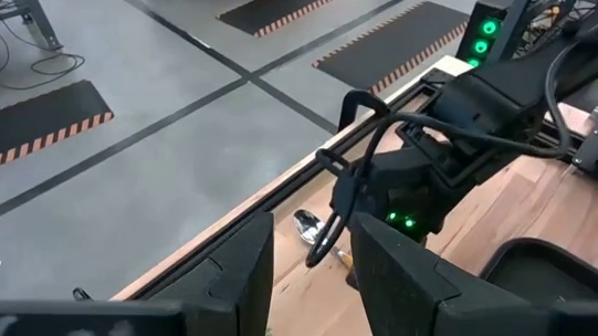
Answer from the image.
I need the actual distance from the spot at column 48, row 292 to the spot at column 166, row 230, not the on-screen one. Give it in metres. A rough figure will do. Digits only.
0.5
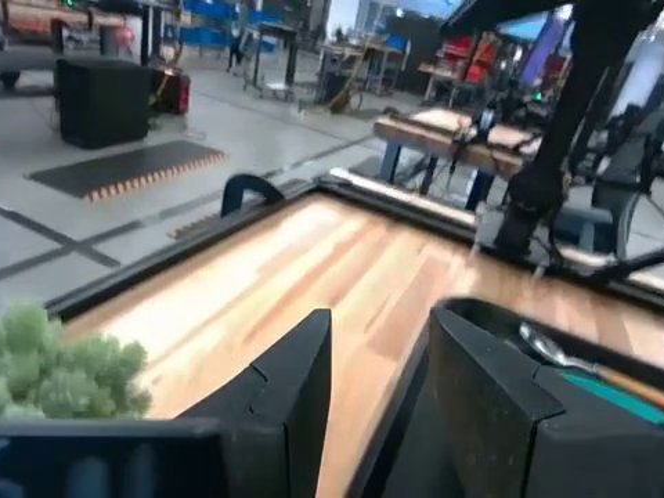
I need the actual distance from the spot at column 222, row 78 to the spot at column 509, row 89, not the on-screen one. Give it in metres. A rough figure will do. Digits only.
5.3
